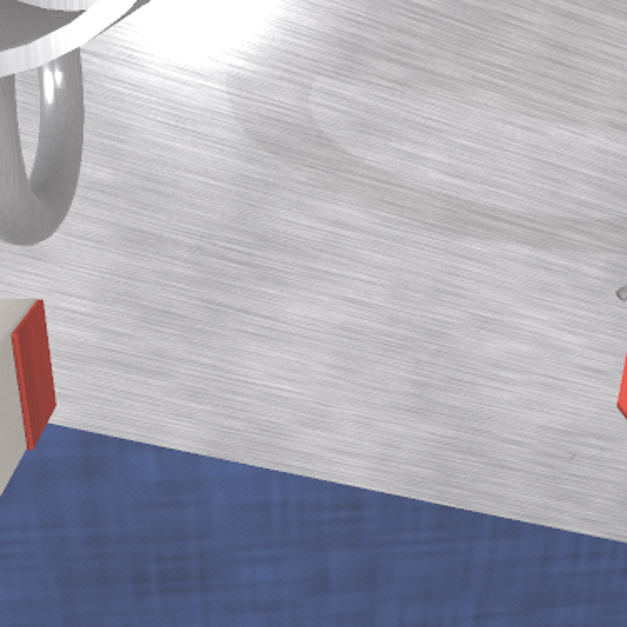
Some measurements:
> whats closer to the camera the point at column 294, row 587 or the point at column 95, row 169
the point at column 95, row 169
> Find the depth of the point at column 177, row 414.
about 24.7cm
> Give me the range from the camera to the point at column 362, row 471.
about 26.5cm
